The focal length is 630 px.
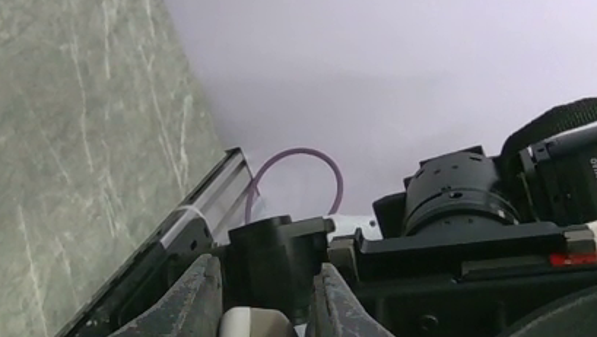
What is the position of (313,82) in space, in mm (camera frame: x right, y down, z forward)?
(18, -102, 761)

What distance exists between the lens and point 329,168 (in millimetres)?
792

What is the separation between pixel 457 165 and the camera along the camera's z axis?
30.1cm

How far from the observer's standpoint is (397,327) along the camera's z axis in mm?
203

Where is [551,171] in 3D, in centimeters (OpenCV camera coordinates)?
(10.8, 0.1, 27.0)

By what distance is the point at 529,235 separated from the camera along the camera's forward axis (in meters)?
0.206

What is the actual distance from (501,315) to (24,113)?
369 millimetres

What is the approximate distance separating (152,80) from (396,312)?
19.74 inches

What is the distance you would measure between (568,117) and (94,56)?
409 millimetres

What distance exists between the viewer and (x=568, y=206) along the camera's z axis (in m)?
0.266

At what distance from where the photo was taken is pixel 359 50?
29.14 inches

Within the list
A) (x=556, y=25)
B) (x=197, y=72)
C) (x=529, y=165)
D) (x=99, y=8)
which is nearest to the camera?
(x=529, y=165)

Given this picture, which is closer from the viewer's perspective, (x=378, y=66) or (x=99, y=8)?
(x=99, y=8)

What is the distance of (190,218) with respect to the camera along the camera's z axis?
63.1cm

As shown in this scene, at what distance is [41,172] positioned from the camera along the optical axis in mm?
446

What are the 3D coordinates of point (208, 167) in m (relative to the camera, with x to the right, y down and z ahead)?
(-0.103, -0.001, 0.722)

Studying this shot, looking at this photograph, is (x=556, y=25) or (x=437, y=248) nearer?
(x=437, y=248)

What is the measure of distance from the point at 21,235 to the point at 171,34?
37.3cm

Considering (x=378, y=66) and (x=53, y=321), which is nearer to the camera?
(x=53, y=321)

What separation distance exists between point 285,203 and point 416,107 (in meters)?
0.208

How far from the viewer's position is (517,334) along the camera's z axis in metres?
0.182

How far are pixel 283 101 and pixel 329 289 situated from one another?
66.1 cm

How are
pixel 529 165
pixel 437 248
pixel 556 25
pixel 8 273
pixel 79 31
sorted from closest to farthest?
pixel 437 248 → pixel 529 165 → pixel 8 273 → pixel 79 31 → pixel 556 25
